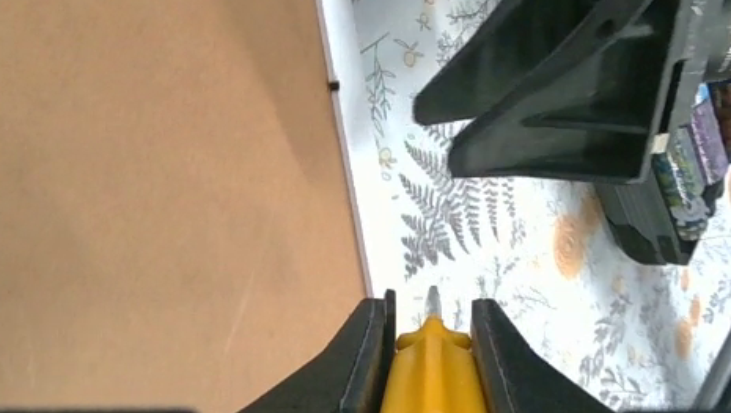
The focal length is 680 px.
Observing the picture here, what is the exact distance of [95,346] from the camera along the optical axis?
0.731 ft

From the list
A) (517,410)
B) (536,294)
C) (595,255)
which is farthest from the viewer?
(595,255)

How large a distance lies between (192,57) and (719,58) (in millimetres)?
206

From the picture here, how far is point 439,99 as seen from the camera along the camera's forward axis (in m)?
0.31

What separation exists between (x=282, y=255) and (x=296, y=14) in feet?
0.33

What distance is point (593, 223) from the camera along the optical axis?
48.8cm

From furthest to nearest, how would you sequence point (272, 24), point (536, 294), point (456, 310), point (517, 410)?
point (536, 294) → point (456, 310) → point (272, 24) → point (517, 410)

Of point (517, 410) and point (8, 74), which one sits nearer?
point (517, 410)

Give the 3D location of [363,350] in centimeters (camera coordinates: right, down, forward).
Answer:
(0.0, 2.3, 10.6)

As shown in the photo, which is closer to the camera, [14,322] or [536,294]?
[14,322]

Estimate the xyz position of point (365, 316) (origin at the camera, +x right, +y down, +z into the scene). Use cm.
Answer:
(0.0, 2.0, 12.6)

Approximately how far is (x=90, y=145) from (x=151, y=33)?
45 mm

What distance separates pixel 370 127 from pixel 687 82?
14.0cm

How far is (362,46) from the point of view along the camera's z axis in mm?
338

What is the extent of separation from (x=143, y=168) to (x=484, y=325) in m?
0.16

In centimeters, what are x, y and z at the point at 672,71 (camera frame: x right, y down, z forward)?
(11.9, -5.3, 25.1)

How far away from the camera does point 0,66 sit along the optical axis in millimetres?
210

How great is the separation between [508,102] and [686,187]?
273 mm

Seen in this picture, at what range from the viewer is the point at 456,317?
0.38 metres

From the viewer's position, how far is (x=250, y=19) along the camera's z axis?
0.884 ft

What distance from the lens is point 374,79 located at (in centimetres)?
34.2

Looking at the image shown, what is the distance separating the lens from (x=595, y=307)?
0.48 meters

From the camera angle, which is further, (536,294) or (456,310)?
(536,294)
